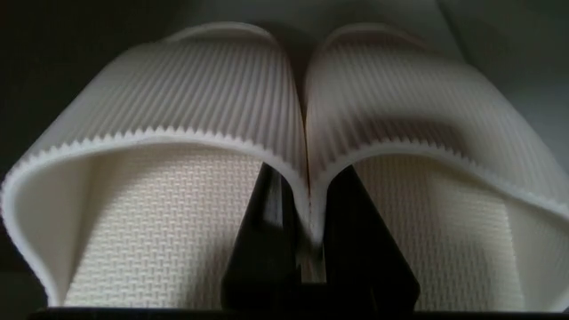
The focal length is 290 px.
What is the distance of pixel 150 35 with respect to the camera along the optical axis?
0.238m

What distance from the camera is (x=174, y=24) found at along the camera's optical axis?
236 mm

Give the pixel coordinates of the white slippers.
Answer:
[222,98]

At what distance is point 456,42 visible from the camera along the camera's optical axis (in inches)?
9.61

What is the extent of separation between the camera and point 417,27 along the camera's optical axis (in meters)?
0.242

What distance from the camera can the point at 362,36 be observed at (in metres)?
0.213

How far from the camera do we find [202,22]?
0.235m

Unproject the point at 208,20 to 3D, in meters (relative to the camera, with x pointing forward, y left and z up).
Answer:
(0.234, 0.059, 0.112)

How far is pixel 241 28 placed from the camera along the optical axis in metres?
0.216

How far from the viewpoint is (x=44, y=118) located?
0.765 feet
